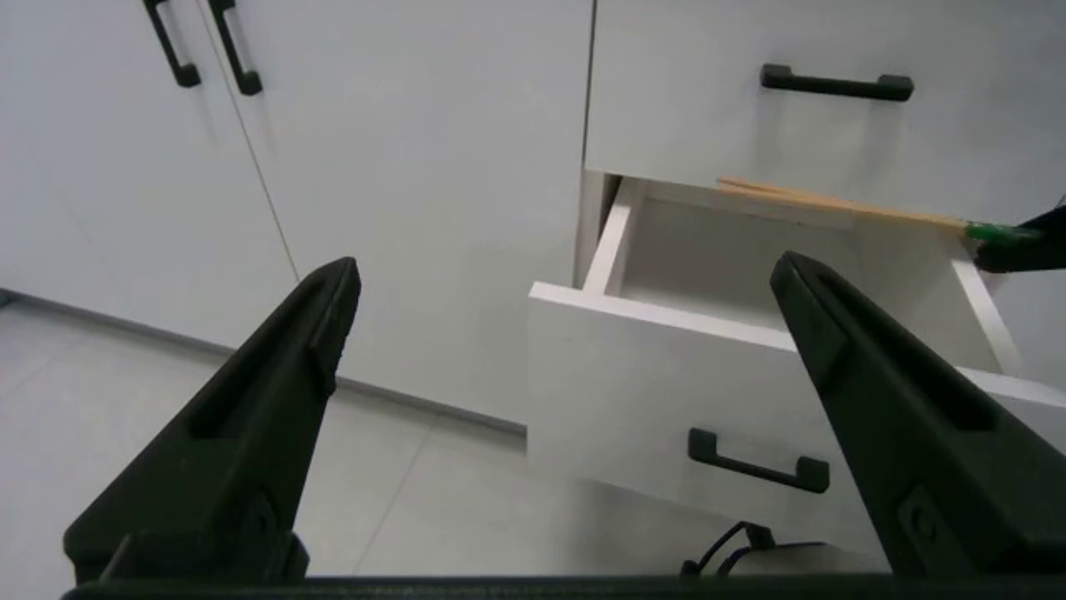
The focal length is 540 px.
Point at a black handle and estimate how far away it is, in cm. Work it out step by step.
Pixel: (893, 85)
Endpoints: (761, 75), (912, 89)
Apparent size = sqrt((912 - 761)^2 + (89 - 75)^2) = 152 px
Actual size: about 10.5 cm
Distance from the camera = focal length * actual size / apparent size = 540 * 10.5 / 152 = 37.3 cm
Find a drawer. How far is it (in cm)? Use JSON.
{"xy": [663, 357], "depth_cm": 38.7}
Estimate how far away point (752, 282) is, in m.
0.67
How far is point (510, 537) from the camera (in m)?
0.78
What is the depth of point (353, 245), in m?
0.66
